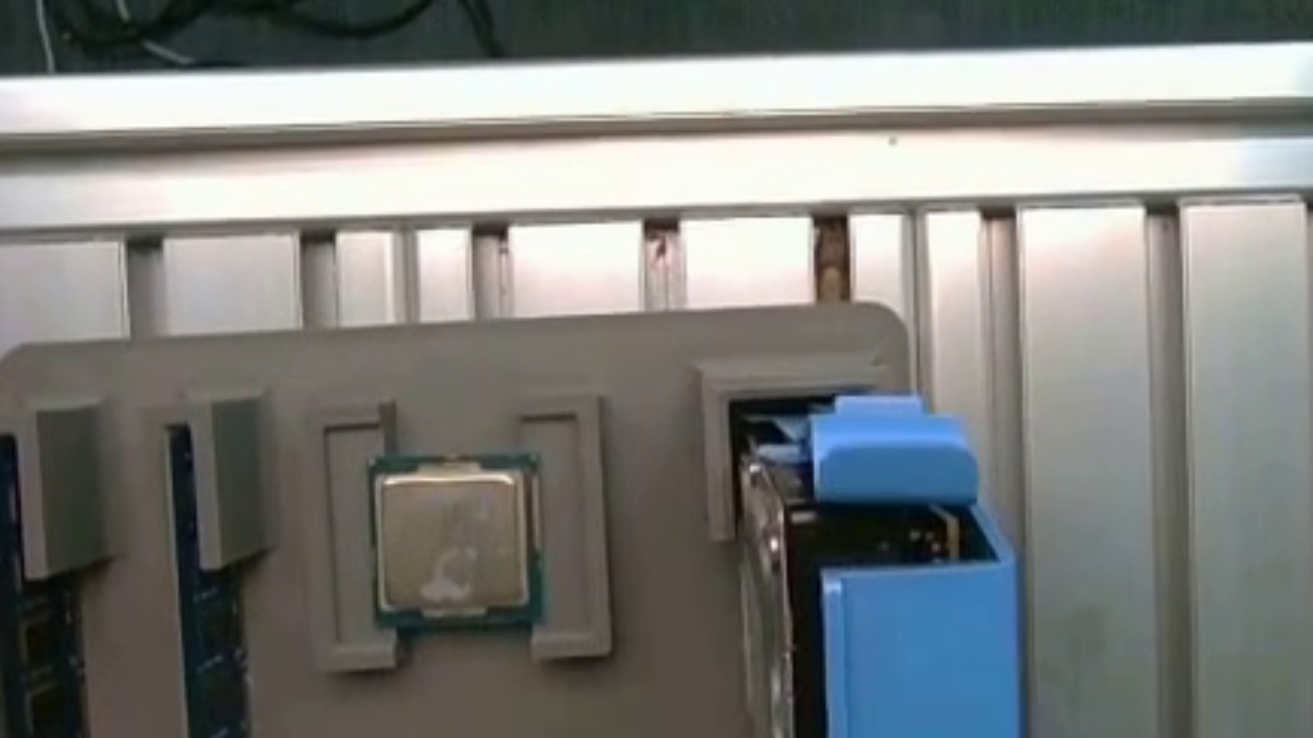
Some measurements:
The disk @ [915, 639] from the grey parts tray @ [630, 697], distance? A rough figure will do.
Estimated: 163 mm.
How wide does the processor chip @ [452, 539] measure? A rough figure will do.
The processor chip @ [452, 539]: about 35 mm.
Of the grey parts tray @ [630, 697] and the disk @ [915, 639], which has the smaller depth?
That would be the disk.
